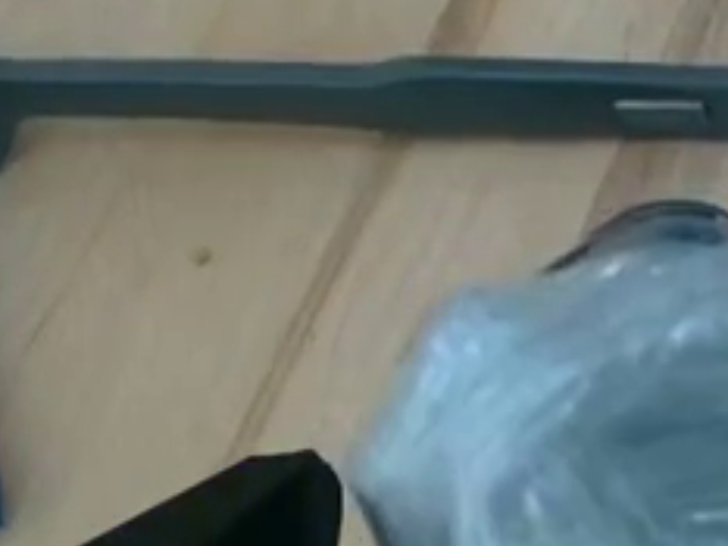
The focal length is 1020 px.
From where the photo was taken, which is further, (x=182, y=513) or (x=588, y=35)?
(x=588, y=35)

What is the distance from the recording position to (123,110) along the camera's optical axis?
22.1cm

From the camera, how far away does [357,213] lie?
0.719 feet

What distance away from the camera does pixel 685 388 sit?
80 mm

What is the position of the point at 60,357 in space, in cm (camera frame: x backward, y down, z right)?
(-22.7, 1.8, -6.1)

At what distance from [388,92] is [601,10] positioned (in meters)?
0.052

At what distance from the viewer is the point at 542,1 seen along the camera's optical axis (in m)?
0.219

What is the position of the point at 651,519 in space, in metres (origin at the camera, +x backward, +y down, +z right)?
(-0.081, 0.020, 0.024)

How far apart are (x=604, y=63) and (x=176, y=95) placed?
87 millimetres

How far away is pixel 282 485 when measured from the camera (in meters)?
0.094

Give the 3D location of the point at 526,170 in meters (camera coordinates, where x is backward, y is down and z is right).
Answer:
(-0.213, -0.022, 0.035)

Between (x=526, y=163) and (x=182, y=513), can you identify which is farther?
(x=526, y=163)

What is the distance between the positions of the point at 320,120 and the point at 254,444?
0.068m

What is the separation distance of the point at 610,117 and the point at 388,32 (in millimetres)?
54

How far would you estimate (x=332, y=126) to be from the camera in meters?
0.224

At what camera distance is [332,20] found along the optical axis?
0.229 m

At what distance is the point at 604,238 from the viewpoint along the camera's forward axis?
8.10 inches

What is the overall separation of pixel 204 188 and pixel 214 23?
0.038 meters

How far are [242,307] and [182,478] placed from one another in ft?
0.121

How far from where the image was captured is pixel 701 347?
0.079m
